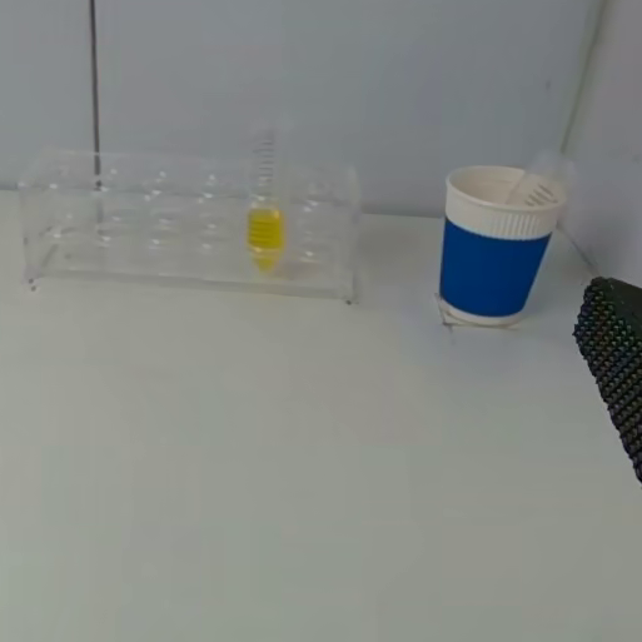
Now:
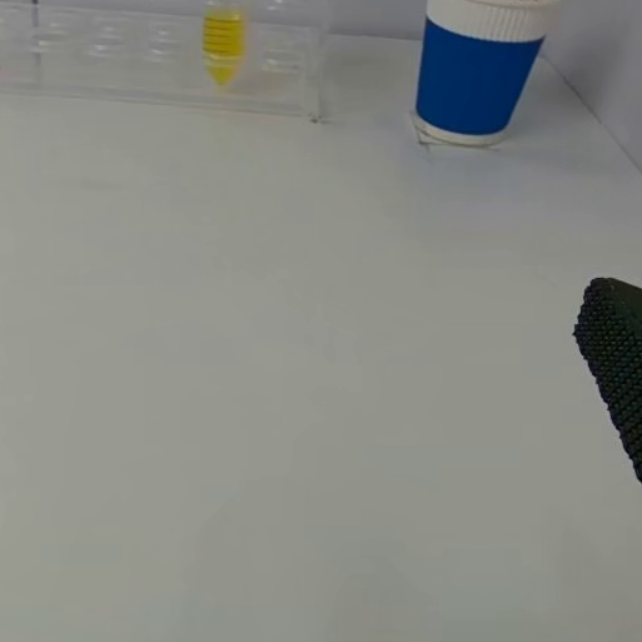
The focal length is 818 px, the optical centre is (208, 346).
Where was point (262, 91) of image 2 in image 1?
[299, 278]
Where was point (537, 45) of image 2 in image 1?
[545, 241]
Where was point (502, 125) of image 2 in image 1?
[518, 308]
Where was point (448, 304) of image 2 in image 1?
[467, 486]
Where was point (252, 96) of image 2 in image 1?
[291, 282]
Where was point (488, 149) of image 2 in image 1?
[507, 329]
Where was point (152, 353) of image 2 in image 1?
[201, 534]
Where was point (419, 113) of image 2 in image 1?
[443, 296]
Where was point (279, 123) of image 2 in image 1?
[315, 306]
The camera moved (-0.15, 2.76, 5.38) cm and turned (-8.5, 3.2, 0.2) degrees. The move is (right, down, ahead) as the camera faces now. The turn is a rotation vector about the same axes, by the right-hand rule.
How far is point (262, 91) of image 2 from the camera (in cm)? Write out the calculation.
Match in image 1: (299, 278)
Lens distortion: small
Corrected for the turn = (299, 278) rotated by (8.5, -3.2, -0.2) degrees = (254, 154)
Disparity in y = 154 - 91 = 63 px
Pixels from centre = 154 - 346 = -192 px
Depth = (focal length * move down - pixels from centre * move ahead) / disparity = (818 * 2.76 - (-192) * 5.38) / 63 = (2257.68 - (-1032.96)) / 63 = 3290.64 / 63 = 52.2 cm
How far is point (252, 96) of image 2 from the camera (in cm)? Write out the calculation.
Match in image 1: (291, 282)
Lens distortion: small
Corrected for the turn = (291, 282) rotated by (8.5, -3.2, -0.2) degrees = (246, 158)
Disparity in y = 158 - 96 = 62 px
Pixels from centre = 158 - 346 = -188 px
Depth = (focal length * move down - pixels from centre * move ahead) / disparity = (818 * 2.76 - (-188) * 5.38) / 62 = (2257.68 - (-1011.44)) / 62 = 3269.12 / 62 = 52.7 cm
